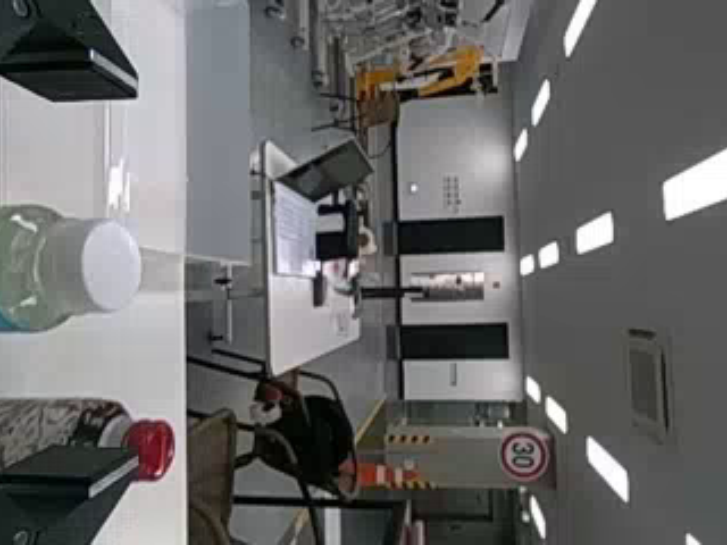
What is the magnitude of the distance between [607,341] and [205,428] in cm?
416.1

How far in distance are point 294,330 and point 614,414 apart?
4.06m

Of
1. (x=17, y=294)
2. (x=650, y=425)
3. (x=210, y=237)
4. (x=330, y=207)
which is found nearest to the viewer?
(x=17, y=294)

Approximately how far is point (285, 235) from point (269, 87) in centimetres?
226.9

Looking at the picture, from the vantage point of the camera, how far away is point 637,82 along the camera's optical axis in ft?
12.12

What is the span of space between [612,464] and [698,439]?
1689 mm

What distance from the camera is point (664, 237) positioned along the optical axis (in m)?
3.38

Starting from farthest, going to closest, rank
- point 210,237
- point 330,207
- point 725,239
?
point 725,239, point 330,207, point 210,237

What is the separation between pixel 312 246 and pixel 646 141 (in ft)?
10.38

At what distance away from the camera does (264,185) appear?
119.9 cm

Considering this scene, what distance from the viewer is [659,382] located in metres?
3.50

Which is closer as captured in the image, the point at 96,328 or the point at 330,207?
the point at 96,328

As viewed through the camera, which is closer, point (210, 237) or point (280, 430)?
point (210, 237)

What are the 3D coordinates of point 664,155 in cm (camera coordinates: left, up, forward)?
(-205.9, 80.2, 331.1)

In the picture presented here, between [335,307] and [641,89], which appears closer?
[335,307]

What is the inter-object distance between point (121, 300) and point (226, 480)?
4.983 ft

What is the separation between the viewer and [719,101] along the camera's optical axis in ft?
8.81

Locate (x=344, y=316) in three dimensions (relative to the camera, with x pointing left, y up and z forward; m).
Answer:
(0.077, -0.178, 1.986)

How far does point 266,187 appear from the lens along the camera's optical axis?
1200 millimetres

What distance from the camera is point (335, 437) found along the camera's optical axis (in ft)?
5.59

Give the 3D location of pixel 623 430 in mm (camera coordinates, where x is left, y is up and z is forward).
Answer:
(-2261, -1375, 4226)

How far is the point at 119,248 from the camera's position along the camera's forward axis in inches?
8.32

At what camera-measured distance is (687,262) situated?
10.072 feet
